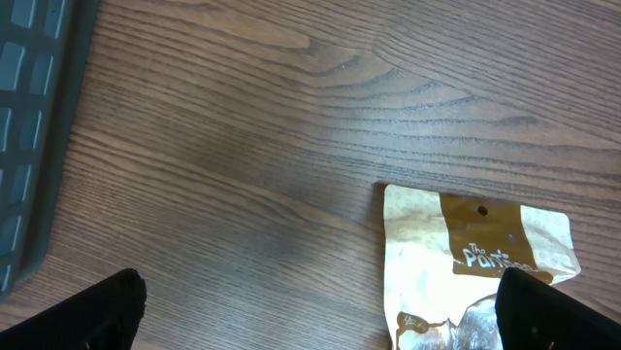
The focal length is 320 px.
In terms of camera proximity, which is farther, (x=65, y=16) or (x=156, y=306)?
(x=156, y=306)

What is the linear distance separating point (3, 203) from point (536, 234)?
1.235 ft

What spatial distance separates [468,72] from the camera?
0.244m

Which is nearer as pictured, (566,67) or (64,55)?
(64,55)

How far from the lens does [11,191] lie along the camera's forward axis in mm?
198

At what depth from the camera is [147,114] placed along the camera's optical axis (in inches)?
9.87

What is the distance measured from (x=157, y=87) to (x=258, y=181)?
10.8 centimetres

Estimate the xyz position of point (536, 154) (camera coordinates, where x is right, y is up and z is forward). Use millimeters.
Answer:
(180, 18, 251)

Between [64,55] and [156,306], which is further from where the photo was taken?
[156,306]

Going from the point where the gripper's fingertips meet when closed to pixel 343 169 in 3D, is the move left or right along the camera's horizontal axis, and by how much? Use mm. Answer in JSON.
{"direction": "right", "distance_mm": 26}

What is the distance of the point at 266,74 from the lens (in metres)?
0.246

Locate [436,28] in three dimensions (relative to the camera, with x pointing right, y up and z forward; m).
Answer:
(0.095, 0.113, 0.241)

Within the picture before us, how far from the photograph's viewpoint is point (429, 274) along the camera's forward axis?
244 millimetres

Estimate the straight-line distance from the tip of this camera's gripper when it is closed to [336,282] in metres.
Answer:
0.180

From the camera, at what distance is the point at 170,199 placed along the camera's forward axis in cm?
25.9

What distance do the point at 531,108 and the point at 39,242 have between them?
16.16 inches

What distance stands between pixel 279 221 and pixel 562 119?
24.0cm

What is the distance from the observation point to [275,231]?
0.855 ft

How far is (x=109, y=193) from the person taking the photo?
259mm

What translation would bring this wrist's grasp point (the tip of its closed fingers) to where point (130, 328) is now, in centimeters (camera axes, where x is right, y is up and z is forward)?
(-4.8, -0.7, -1.1)

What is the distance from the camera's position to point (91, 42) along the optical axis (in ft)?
0.802

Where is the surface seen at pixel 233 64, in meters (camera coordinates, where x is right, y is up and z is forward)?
(-0.062, 0.087, 0.246)

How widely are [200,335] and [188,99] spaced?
7.89 inches

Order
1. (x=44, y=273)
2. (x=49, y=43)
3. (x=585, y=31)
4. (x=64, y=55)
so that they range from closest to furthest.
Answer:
(x=49, y=43), (x=64, y=55), (x=585, y=31), (x=44, y=273)

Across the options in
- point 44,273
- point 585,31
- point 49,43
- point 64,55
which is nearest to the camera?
point 49,43

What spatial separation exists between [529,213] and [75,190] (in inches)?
14.72

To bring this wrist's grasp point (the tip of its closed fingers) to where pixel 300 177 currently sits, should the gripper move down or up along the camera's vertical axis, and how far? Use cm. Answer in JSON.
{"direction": "up", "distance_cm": 3.3}
